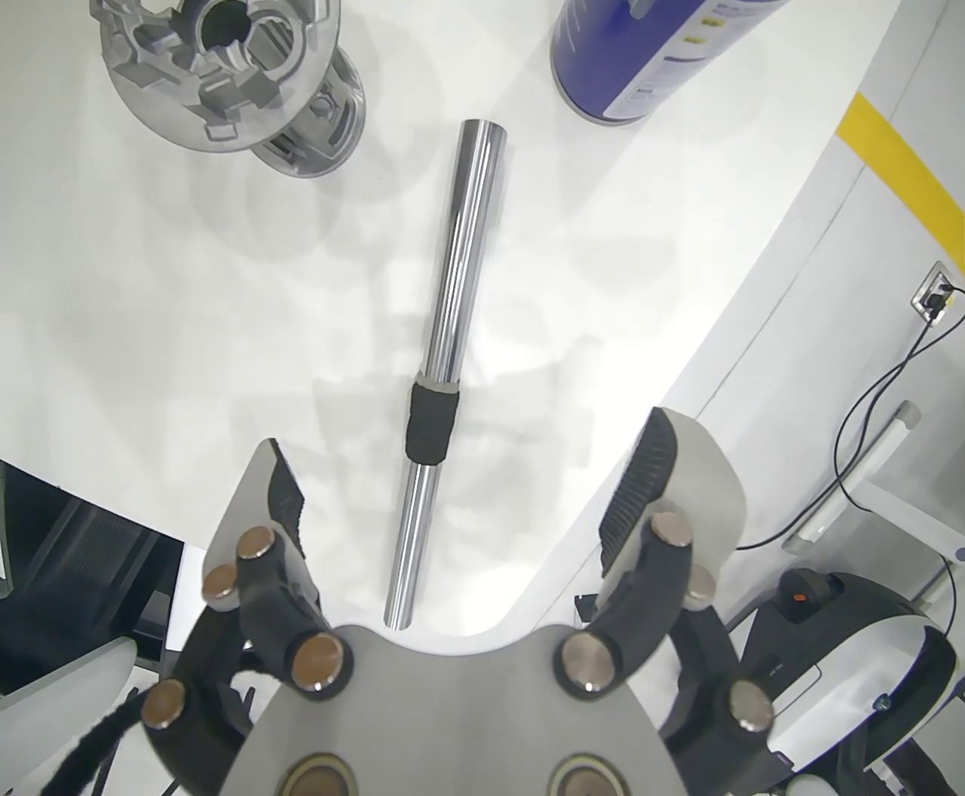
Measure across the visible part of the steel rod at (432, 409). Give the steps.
Real span ≈ 22.9 cm
Edges: (392, 628), (487, 121)
Apparent span = √((487 − 392)² + (628 − 121)²) = 516 px
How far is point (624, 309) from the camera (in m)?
0.151
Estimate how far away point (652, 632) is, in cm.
6.3
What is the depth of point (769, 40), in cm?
11.6
